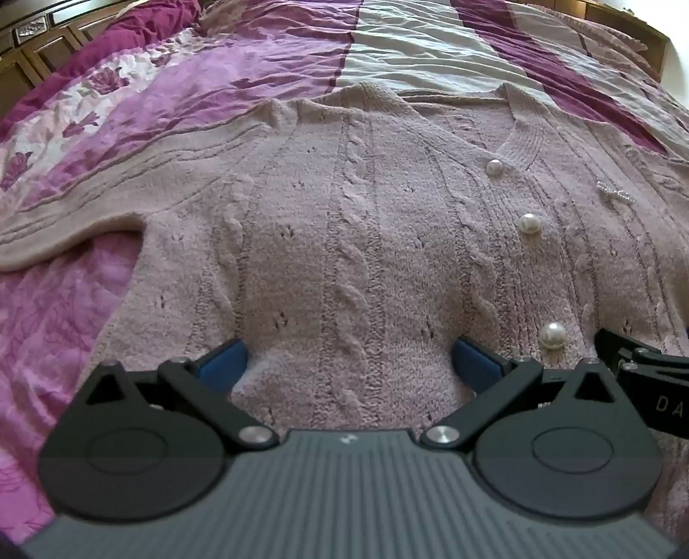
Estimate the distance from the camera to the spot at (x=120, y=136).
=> about 34 centimetres
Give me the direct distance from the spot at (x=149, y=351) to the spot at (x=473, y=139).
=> about 28 centimetres
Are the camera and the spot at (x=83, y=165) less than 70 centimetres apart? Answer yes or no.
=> yes
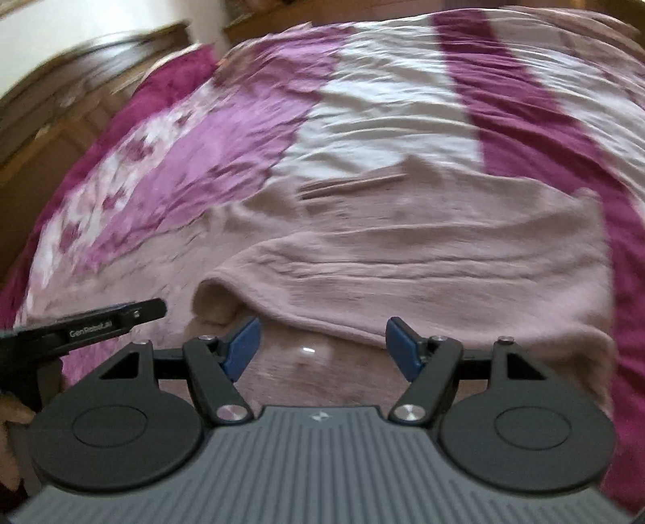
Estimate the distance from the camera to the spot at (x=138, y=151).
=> about 78 centimetres
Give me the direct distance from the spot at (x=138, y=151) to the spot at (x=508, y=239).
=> about 97 centimetres
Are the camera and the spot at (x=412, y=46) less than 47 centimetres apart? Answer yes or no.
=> no
